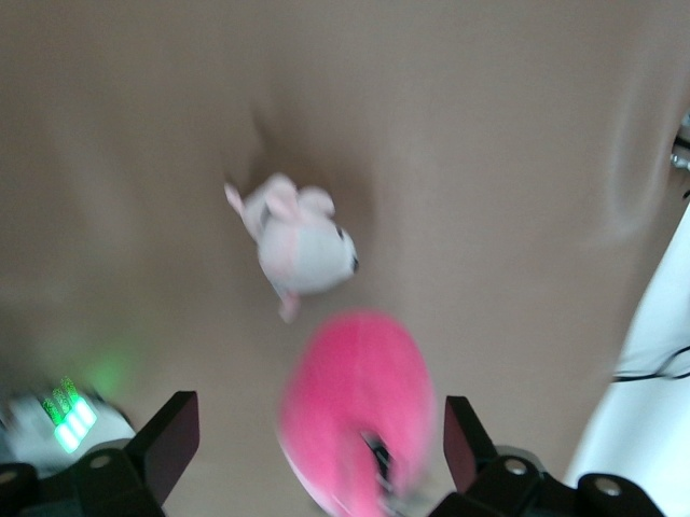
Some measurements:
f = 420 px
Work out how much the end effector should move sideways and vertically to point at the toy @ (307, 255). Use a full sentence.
The end effector points straight at the toy @ (307, 255) after shifting 0.039 m to the left and 0.041 m up.
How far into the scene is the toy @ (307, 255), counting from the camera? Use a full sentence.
The image puts the toy @ (307, 255) at a depth of 0.508 m.
